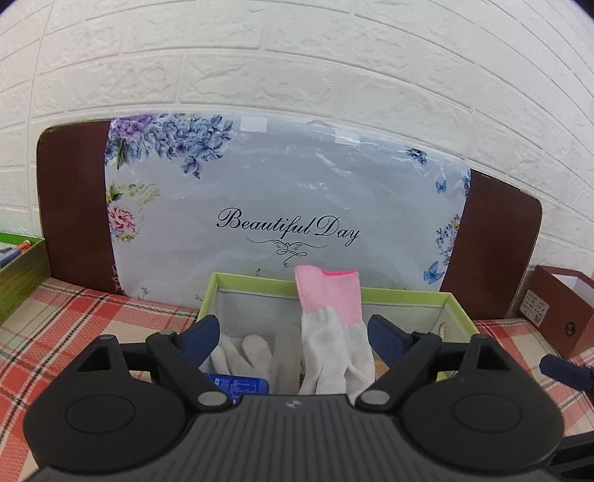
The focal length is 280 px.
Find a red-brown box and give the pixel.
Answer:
[556, 311]

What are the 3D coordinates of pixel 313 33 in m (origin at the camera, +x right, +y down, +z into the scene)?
(0.024, -0.265, 0.257)

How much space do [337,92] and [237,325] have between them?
0.976 ft

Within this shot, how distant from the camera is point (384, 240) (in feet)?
1.123

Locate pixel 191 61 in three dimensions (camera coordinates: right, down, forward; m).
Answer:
(-0.125, -0.232, 0.263)

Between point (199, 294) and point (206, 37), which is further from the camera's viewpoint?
point (199, 294)

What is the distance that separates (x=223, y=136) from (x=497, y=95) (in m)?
0.405

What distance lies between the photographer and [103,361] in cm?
7.3

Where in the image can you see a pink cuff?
(332, 295)

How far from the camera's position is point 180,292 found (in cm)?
36.1

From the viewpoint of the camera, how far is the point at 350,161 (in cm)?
30.3

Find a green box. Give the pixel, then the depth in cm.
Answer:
(408,296), 29.4 cm

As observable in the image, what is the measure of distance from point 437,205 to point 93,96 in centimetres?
49.9

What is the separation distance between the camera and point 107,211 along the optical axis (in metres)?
0.304

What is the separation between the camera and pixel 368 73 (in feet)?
0.920

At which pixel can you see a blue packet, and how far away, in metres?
(238, 386), 0.191 metres

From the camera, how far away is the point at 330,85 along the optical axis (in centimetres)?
28.6

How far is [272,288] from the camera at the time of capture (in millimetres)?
280

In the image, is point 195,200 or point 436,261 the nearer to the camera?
point 195,200

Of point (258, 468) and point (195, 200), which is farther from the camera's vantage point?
point (195, 200)

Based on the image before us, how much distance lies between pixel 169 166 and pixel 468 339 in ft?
1.276
